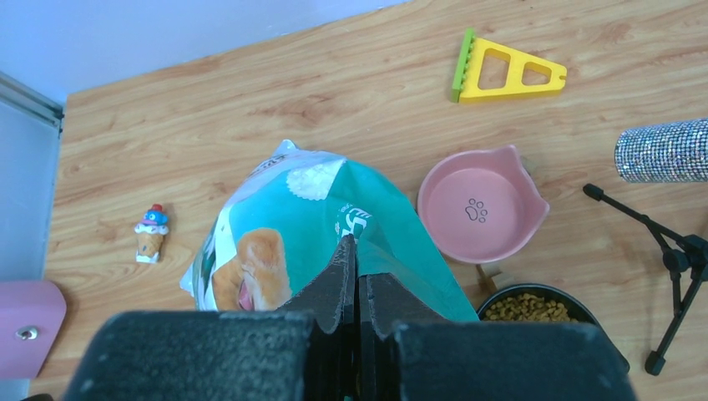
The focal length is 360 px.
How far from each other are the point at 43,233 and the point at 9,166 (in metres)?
0.114

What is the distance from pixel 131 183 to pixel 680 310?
69.4 cm

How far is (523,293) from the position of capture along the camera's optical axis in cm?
36.8

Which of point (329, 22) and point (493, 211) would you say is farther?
point (329, 22)

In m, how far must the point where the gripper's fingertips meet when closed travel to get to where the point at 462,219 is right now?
0.288

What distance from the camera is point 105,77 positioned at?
60.3 cm

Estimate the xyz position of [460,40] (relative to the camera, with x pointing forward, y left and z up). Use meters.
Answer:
(0.511, -0.142, 0.233)

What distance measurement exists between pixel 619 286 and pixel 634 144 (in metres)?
0.220

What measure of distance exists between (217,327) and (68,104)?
0.786 m

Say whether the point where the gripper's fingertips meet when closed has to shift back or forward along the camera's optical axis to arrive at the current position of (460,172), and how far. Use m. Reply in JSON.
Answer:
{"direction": "forward", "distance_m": 0.278}

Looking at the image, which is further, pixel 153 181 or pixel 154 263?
pixel 153 181

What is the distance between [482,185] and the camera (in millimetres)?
420

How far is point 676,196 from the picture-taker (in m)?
0.400

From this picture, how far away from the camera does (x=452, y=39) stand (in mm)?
514

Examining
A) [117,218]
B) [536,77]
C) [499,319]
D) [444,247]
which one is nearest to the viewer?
[499,319]

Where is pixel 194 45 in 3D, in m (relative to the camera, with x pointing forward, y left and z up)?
(0.570, 0.265, 0.252)

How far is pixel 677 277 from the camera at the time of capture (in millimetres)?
358

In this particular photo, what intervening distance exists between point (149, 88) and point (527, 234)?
1.997 feet

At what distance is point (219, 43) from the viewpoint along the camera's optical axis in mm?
575

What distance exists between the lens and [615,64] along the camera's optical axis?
459 millimetres

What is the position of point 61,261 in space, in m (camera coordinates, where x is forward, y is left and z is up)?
(0.525, 0.441, -0.085)

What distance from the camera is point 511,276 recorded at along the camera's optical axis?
40.2 cm

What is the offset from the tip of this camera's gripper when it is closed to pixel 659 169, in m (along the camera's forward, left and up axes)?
(0.076, -0.190, 0.039)

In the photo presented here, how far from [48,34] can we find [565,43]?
0.726 meters

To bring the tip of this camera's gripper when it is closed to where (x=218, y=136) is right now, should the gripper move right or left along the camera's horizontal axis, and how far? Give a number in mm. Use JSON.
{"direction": "left", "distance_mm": 212}

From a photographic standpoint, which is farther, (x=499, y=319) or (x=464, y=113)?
(x=464, y=113)

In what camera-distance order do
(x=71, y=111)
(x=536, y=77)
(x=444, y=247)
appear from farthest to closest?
(x=71, y=111) → (x=536, y=77) → (x=444, y=247)
